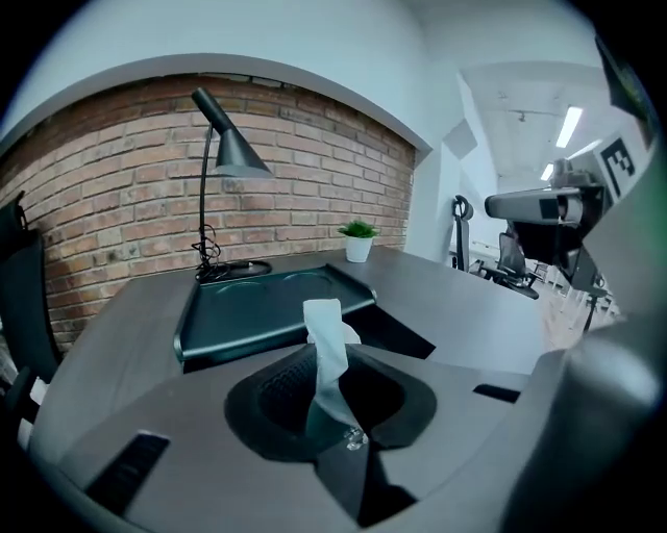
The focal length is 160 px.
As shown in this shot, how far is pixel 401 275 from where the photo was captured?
1.674 feet

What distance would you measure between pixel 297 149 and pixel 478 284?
86.3 cm

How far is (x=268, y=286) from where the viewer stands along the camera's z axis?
0.233 meters

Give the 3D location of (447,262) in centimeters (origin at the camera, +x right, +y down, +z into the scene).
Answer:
(101.2, -3.1, 121.0)

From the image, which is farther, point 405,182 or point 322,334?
point 405,182

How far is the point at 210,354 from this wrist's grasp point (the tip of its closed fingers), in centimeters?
12.8

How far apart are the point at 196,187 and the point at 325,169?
1.630 ft

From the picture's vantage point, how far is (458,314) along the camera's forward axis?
29.7cm

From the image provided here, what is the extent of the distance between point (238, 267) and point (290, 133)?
52.9 cm

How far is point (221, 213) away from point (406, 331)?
1.987 ft

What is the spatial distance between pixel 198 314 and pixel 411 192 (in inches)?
49.05

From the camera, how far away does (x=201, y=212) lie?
1.024 ft

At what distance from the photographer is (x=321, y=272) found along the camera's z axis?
0.299m

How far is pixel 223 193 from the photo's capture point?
436mm

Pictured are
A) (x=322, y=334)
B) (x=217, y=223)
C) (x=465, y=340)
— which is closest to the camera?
(x=322, y=334)

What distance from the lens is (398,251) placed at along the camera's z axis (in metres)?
0.851

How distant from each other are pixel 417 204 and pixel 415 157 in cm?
34.6

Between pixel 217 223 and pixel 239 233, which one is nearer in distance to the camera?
pixel 217 223

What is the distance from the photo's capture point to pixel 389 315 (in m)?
0.200

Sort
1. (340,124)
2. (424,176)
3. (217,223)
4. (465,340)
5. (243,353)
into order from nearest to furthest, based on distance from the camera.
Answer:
(243,353) → (465,340) → (217,223) → (340,124) → (424,176)

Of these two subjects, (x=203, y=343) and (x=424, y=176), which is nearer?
(x=203, y=343)

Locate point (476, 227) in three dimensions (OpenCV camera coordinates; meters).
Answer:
(1.738, -0.472, 1.483)

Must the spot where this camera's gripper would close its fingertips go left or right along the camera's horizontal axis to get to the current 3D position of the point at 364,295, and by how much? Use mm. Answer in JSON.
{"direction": "right", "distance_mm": 38}

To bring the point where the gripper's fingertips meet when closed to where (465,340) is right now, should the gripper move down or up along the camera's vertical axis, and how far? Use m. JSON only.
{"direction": "down", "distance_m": 0.083}

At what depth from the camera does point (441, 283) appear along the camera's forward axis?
0.461m

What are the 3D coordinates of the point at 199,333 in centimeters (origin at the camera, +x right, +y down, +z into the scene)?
(-13.8, 7.0, 12.7)

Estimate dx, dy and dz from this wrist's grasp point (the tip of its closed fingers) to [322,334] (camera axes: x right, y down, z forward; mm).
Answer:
(-15, -7, -9)
